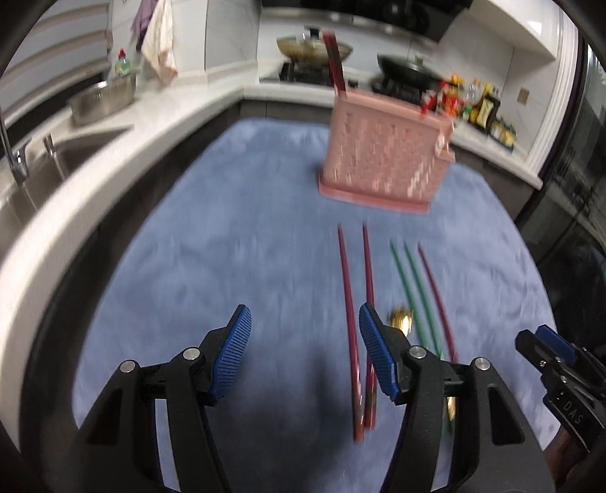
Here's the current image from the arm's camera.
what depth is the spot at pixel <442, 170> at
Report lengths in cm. Approximately 27.9 centimeters
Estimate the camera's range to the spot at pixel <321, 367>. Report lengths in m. Approximately 0.180 meters
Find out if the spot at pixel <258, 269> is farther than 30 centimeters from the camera No
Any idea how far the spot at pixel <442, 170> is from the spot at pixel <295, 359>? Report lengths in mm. Approximately 307 millimeters
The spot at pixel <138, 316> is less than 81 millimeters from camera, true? No
